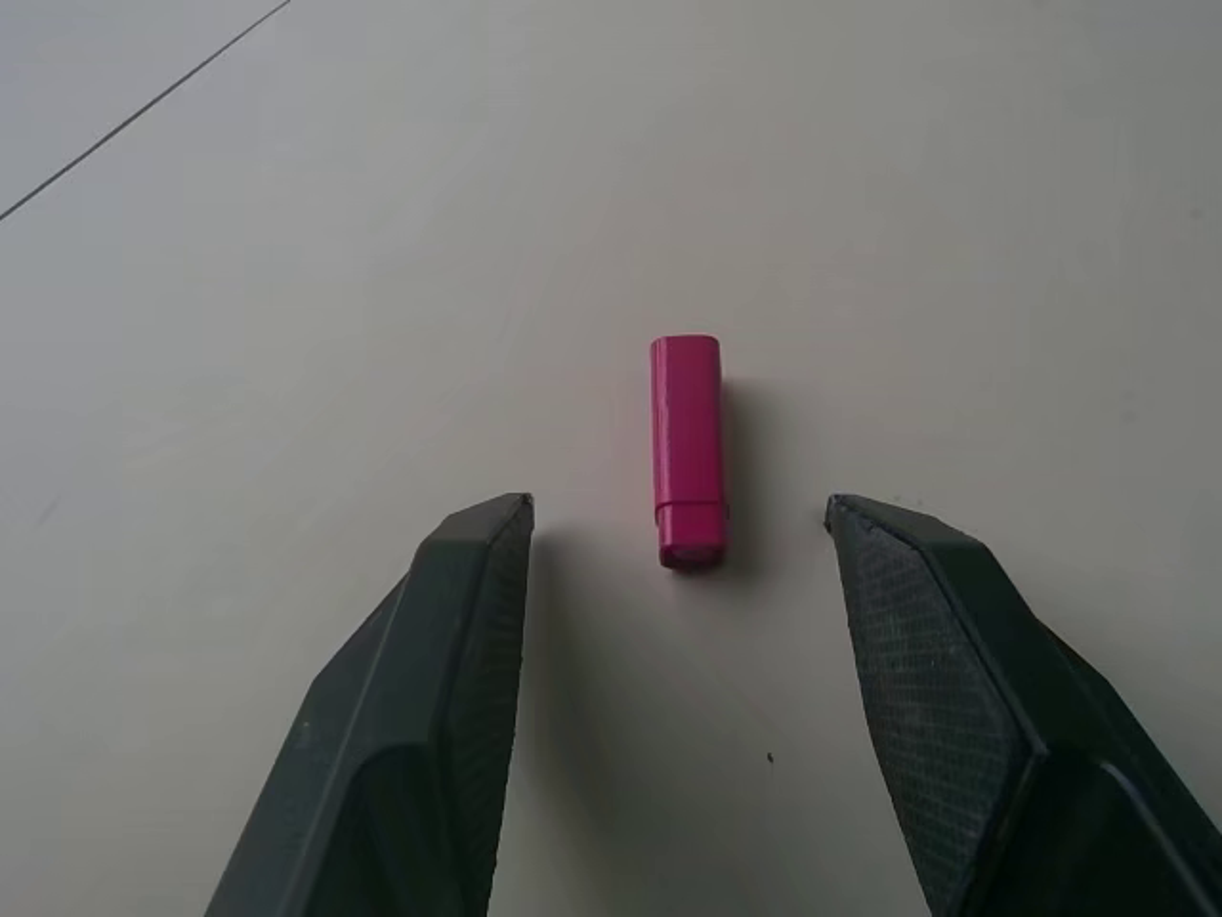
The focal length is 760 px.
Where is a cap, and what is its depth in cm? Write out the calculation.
Position in the image: (688, 449)
Opposite edges: (683, 335), (693, 569)
Apparent size = √((693 - 683)² + (569 - 335)²) = 234 px
Physical size ≈ 3.2 cm
Distance = focal length × physical size / apparent size = 760 × 3.2 / 234 = 10.4 cm
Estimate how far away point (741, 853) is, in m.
0.09
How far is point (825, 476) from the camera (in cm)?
10.9
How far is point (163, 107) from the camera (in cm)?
15.9
